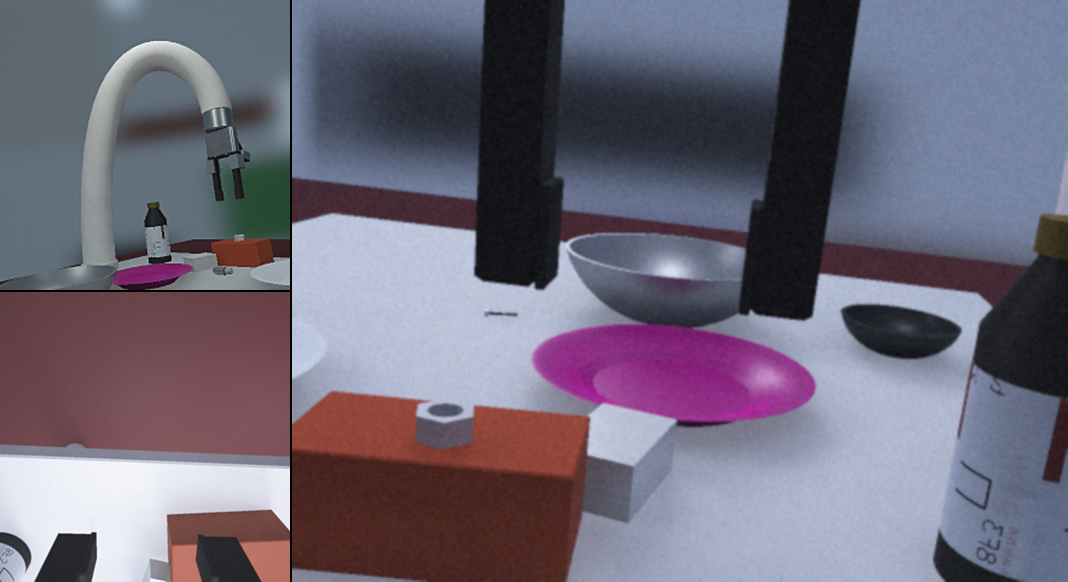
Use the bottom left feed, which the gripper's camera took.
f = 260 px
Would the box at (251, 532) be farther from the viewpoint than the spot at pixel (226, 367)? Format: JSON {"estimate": false}
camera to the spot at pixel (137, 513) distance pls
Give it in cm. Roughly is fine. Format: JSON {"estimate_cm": 25}
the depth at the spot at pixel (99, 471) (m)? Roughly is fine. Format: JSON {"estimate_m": 0.24}
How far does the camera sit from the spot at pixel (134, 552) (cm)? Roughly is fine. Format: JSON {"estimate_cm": 27}
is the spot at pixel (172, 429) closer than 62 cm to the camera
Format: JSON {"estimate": false}
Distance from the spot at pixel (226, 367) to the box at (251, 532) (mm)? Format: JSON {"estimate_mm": 670}
